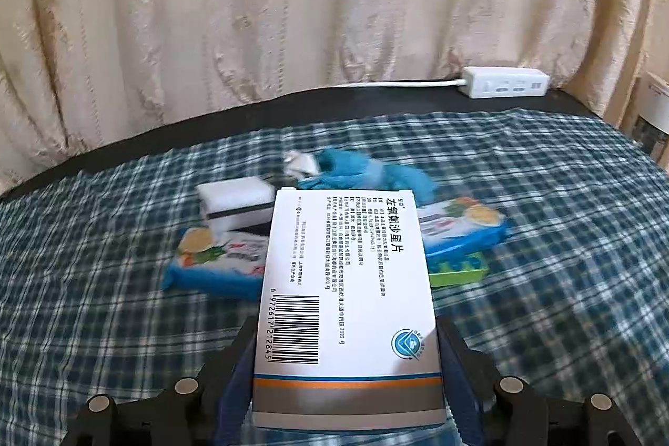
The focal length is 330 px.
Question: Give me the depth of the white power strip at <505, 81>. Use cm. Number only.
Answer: 43.5

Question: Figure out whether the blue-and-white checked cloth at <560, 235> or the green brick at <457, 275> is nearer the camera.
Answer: green brick

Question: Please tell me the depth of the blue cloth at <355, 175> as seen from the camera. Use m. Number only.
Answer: 0.239

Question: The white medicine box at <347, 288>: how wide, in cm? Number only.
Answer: 6.1

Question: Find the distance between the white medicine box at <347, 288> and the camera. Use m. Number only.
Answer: 0.112

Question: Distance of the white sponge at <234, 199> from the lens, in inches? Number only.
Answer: 8.7

